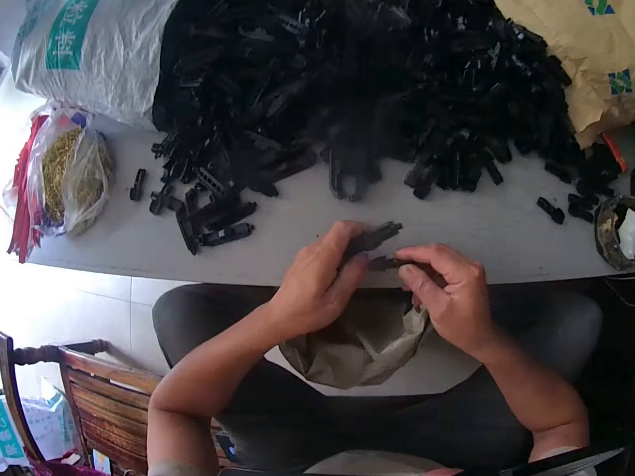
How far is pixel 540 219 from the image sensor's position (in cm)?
36.8

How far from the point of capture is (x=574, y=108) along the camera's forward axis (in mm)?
323

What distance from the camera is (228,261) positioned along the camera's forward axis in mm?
416

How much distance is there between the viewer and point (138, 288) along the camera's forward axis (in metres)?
1.012

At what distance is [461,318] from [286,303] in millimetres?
179

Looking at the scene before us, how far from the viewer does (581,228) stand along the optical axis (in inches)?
13.90

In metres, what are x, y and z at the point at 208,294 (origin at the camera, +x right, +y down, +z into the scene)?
(-0.182, 0.093, 0.499)

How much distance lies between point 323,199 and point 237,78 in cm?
20.8

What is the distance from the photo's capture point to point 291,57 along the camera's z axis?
378mm

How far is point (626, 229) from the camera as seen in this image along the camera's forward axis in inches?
12.02

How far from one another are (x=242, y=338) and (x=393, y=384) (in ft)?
0.950

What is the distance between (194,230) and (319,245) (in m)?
0.193

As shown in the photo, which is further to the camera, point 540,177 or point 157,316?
point 157,316

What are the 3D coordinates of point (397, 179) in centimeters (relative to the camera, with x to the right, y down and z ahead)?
(10.2, -7.6, 39.6)

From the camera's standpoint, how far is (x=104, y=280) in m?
0.996

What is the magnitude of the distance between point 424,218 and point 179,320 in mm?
376

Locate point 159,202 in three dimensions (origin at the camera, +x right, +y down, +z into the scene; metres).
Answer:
(-0.236, -0.050, 0.430)

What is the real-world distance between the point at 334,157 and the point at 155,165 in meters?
0.278

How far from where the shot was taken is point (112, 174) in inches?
17.93
